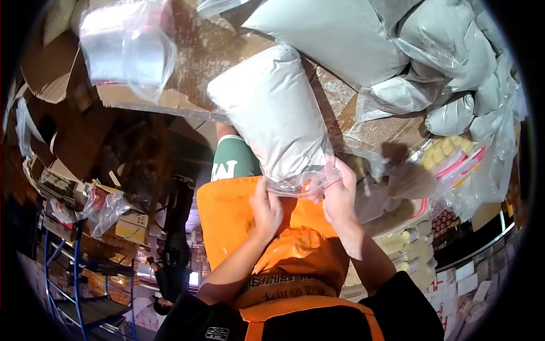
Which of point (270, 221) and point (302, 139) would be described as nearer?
point (302, 139)

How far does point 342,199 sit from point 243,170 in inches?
11.24

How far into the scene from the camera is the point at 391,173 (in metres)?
0.585

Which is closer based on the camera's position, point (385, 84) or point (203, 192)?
point (385, 84)

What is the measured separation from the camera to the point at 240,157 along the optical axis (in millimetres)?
489

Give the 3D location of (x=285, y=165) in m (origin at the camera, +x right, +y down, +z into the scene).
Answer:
(0.034, 0.008, 0.309)

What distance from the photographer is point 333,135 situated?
388 millimetres

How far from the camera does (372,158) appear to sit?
471mm

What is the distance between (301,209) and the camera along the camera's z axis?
39.9 cm

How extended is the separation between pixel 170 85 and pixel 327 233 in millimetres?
490

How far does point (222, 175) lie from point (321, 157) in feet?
0.912

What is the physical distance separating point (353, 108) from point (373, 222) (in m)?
0.801

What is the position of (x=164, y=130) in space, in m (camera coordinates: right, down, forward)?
(-0.794, -0.233, 1.184)

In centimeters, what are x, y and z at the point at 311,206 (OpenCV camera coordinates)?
(10.8, 10.9, 39.7)

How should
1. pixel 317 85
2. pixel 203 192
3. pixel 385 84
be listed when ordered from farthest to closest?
pixel 203 192 → pixel 317 85 → pixel 385 84

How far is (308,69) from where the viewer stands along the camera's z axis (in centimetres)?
26.6

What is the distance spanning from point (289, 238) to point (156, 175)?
1447 mm

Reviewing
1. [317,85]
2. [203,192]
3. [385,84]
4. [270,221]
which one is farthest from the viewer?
[203,192]

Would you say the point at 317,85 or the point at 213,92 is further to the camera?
the point at 317,85

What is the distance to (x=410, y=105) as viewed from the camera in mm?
247

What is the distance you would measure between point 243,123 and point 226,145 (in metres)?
0.255

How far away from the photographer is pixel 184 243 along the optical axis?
1464mm

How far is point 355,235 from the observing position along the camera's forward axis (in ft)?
0.852
